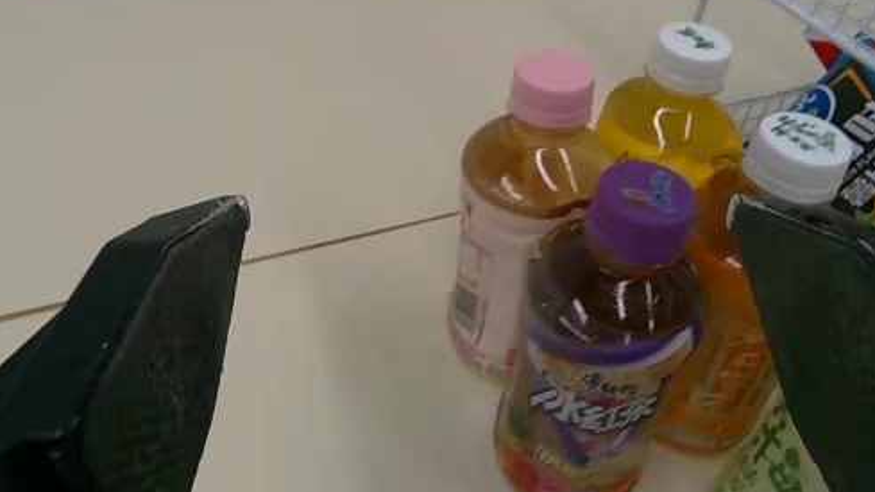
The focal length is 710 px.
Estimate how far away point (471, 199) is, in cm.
26.9
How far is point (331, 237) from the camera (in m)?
0.40
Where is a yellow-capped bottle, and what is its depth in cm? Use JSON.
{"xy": [664, 117], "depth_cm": 27.3}
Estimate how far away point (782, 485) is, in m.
0.23
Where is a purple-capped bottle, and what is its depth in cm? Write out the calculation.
Pixel: (612, 301)
Edge pixels: (521, 318), (686, 356)
Span in the image = √((686 - 521)² + (356 - 318)²) = 169 px
Physical span ≈ 5.2 cm
Depth = focal length × physical span / span in the image = 710 × 5.2 / 169 = 21.8 cm
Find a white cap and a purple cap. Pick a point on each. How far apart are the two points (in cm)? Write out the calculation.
White cap: at (688, 63), depth ≈ 25.9 cm
Purple cap: at (645, 206), depth ≈ 19.7 cm
Gap in the image plane ≈ 5.9 cm
Depth gap = 25.9 - 19.7 = 6.2 cm
Straight-line distance = √(gap in the image plane² + depth gap²) = √(5.9² + 6.2²) = 8.6 cm
